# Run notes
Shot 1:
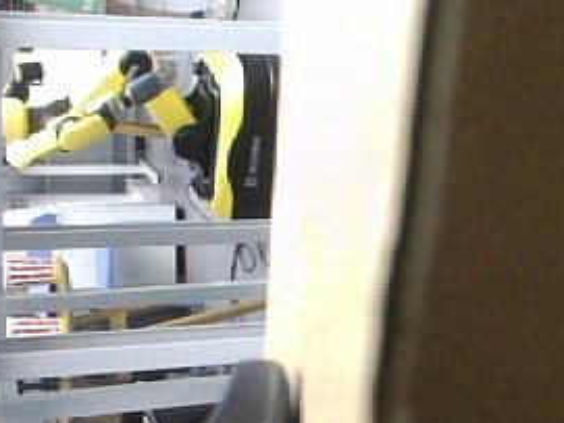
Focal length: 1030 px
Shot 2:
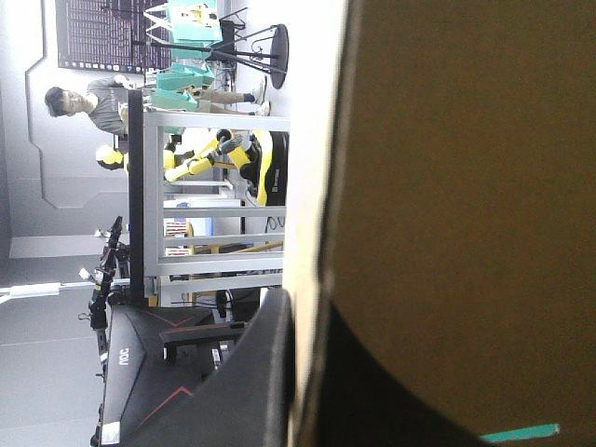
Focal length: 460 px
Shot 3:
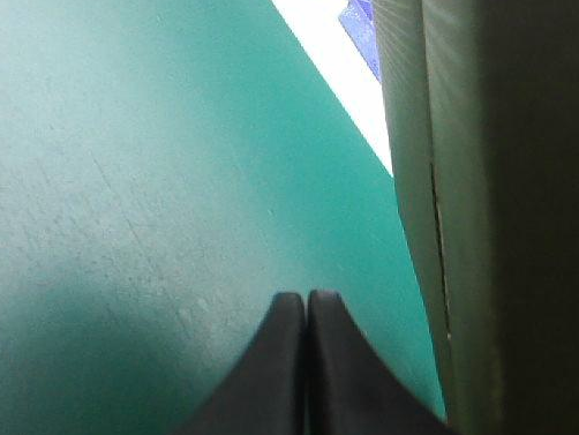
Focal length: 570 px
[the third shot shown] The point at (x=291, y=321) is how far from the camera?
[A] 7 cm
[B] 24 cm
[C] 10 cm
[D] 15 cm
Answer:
[C] 10 cm
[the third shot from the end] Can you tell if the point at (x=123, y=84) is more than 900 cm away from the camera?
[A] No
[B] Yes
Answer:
[A] No
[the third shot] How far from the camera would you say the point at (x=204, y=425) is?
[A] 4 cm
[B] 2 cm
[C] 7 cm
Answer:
[C] 7 cm
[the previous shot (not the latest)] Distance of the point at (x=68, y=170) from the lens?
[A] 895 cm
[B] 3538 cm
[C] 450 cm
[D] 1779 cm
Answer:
[C] 450 cm
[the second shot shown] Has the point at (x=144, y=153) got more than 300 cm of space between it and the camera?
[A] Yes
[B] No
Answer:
[B] No
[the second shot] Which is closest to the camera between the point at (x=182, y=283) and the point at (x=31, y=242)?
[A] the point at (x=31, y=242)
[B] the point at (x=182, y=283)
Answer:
[B] the point at (x=182, y=283)
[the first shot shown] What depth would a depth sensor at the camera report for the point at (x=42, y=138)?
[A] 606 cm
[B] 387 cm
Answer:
[B] 387 cm
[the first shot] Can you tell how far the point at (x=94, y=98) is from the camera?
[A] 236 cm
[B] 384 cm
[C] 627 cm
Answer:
[B] 384 cm
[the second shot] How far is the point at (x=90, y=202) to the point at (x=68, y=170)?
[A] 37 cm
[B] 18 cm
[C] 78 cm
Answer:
[A] 37 cm
